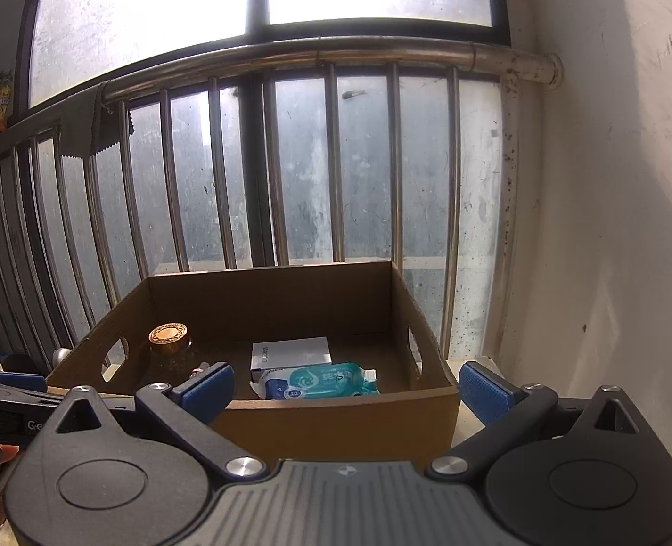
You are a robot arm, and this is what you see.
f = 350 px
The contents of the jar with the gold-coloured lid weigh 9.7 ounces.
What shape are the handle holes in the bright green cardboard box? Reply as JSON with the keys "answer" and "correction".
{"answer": "rounded oval", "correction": "the cardboard box is brown, not bright green"}
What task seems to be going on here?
Packing or unpacking a box
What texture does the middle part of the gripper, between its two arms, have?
Straight parallel ridges
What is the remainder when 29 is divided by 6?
5
What's the camera depth reading for the jar at (169, 341)? Answer in a sentence.
The jar at (169, 341) appears at a camera distance of 389 millimetres.
What's the distance from my viewpoint to the surface at (453, 290)? Answer in a sentence.
The scene depth at the surface at (453, 290) is 733 millimetres.
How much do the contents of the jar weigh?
9.7 ounces
